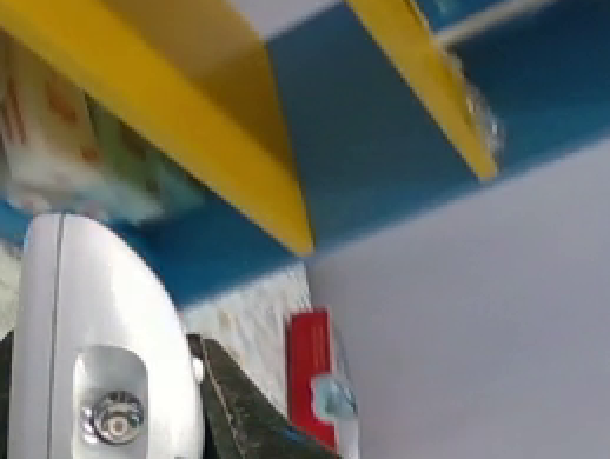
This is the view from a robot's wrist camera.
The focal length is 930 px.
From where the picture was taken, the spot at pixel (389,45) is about 19.6 inches away.
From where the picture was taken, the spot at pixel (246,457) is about 3.7 inches away.
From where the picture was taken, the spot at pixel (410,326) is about 41.6 inches away.
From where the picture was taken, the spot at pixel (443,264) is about 42.3 inches away.
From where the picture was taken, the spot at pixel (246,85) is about 26.5 inches away.
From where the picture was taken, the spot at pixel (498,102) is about 25.5 inches away.
